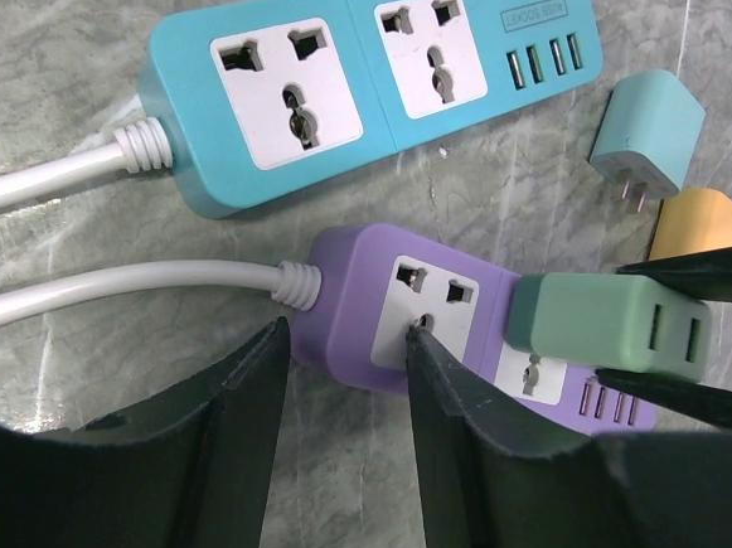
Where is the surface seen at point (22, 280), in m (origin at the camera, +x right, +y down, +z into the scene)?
(-0.091, 0.002, 0.129)

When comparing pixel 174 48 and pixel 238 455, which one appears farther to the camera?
pixel 174 48

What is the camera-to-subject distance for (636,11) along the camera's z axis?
24.3 cm

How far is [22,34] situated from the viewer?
0.127 metres

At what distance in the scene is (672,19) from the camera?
256 mm

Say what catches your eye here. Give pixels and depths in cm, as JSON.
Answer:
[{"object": "orange block", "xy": [702, 222], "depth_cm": 23.3}, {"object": "teal power strip", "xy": [343, 83], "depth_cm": 13.6}, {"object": "small teal charger", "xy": [645, 134], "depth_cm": 20.8}, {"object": "purple power strip", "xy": [355, 285], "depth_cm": 14.0}]

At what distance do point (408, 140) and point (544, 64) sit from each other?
0.065 m

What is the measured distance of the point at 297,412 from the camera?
0.166 meters

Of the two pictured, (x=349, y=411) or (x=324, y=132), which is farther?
(x=349, y=411)

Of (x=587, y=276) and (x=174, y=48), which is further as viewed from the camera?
(x=587, y=276)

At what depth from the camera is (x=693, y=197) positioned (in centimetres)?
23.8

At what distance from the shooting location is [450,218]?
0.193m

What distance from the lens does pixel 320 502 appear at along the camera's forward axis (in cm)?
17.1

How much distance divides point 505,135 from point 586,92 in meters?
0.056

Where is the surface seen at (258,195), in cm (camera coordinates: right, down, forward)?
(-2.7, -2.0, 12.6)

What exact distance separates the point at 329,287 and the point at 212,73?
0.065m

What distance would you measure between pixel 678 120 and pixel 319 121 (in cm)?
17.4

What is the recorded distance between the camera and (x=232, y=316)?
15.5cm
